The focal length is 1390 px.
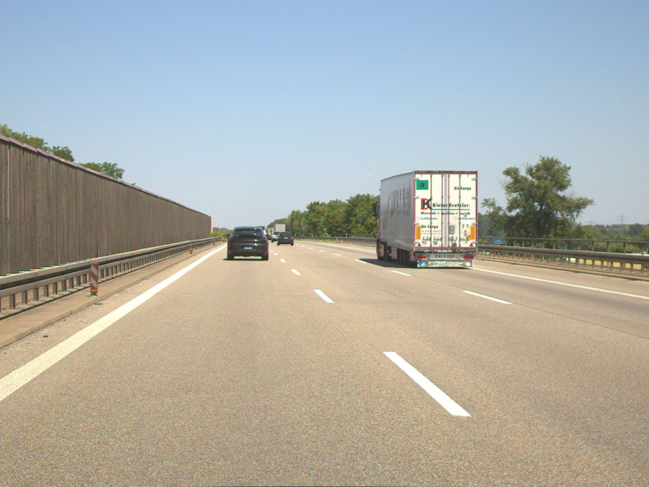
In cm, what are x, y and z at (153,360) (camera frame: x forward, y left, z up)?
(1602, 197, -134)

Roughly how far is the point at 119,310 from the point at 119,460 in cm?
1617

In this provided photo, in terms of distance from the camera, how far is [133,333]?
64.6 ft

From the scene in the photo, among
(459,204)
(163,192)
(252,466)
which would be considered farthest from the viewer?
(163,192)

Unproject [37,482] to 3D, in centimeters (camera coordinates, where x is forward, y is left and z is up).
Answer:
(825, 171, -141)

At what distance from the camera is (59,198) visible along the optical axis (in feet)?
116

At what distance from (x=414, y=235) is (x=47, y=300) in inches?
1399

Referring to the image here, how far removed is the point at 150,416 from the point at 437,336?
30.3 feet

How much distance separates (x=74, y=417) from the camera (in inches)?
436

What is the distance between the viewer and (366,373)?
48.1 ft

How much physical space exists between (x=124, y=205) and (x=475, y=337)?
33944 millimetres

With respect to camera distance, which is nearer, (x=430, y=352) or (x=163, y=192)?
(x=430, y=352)

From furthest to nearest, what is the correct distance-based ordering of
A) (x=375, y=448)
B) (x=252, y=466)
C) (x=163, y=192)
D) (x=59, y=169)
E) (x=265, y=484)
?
(x=163, y=192) → (x=59, y=169) → (x=375, y=448) → (x=252, y=466) → (x=265, y=484)

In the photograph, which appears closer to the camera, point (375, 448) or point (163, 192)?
point (375, 448)

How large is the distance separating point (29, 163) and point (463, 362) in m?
17.0

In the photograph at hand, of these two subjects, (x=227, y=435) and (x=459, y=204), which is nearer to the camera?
(x=227, y=435)

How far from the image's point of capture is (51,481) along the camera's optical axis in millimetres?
8350

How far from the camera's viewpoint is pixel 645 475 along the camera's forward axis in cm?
871

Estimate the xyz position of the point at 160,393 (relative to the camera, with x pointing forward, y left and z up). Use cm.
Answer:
(1289, 152, -138)

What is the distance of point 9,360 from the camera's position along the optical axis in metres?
15.6

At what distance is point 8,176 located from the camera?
92.8 feet

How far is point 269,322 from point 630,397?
1014 centimetres

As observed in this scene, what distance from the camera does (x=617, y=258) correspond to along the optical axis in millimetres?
50147
